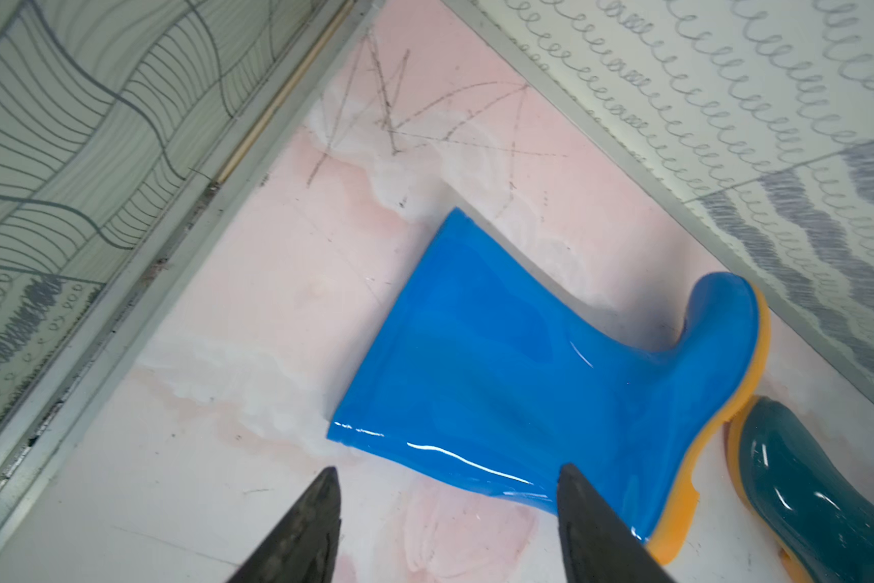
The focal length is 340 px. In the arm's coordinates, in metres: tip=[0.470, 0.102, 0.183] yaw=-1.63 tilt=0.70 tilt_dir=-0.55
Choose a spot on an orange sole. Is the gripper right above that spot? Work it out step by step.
Orange sole: pixel (664, 544)
Spot straight below the gripper: (374, 406)
Gap right in the image ≈ 0.207 m
Gap up in the image ≈ -0.102 m
Image right, in the arm's axes = (cos(yaw), sin(yaw)) = (cos(-1.63), sin(-1.63)) = (-0.059, -0.998)
Image up, in the arm's axes = (-sin(yaw), cos(yaw)) = (0.998, -0.059)
Move = gap right × image right + gap up × image up = 0.207 × (-0.059, -0.998) + (-0.102) × (0.998, -0.059) = (-0.114, -0.201) m
New position = tip + move = (0.470, 0.102) + (-0.114, -0.201) = (0.356, -0.099) m
Length of the move = √((-0.114)² + (-0.201)²) = 0.231 m
Lined up (within 0.02 m)? 0.231 ≥ 0.02, so no
